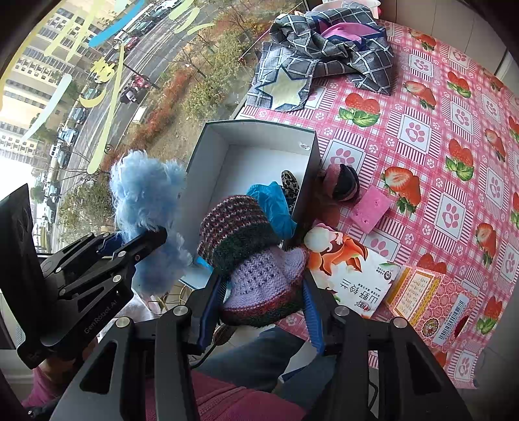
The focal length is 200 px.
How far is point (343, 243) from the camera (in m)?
0.250
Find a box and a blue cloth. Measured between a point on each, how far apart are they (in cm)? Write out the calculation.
Box: at (235, 154), depth ~ 38.3 cm
Blue cloth: at (269, 196), depth ~ 22.8 cm
Difference across the image ~ 12.3 cm
Depth difference = 38.3 - 22.8 = 15.5 cm
Total distance = sqrt(difference across the image**2 + depth difference**2) = sqrt(12.3**2 + 15.5**2) = 19.8 cm
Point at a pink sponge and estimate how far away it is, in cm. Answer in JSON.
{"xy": [373, 203], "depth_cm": 27.5}
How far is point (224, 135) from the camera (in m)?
0.350
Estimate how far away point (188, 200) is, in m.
0.329
